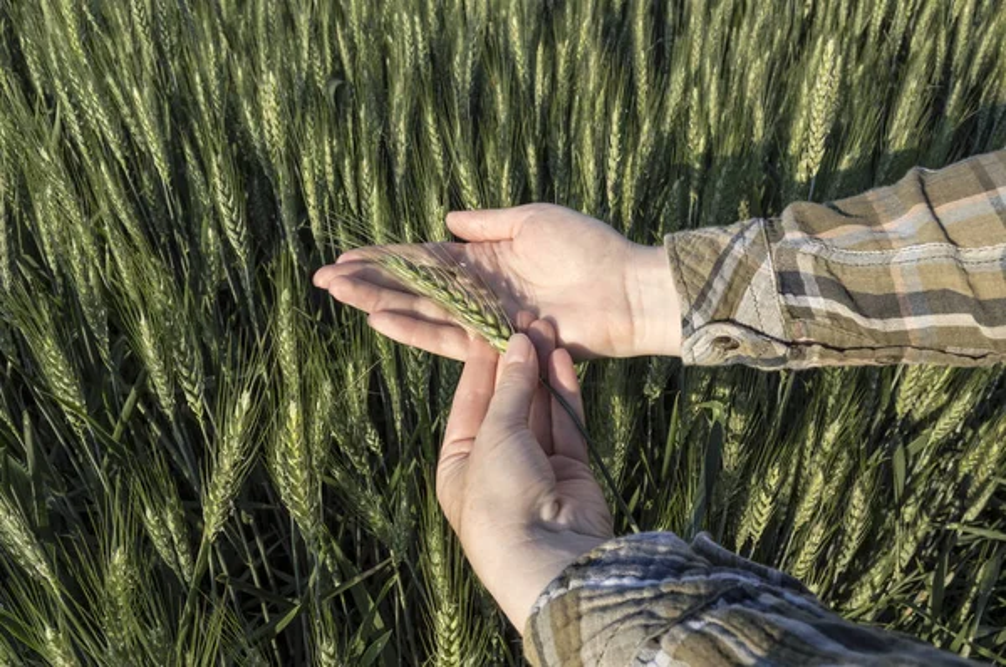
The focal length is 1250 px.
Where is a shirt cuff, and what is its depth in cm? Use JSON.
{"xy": [728, 295], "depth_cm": 69.7}
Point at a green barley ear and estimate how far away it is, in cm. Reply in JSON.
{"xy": [448, 290], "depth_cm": 67.0}
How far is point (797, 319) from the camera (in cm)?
68.3
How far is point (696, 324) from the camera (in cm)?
69.6
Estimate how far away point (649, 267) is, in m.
0.727
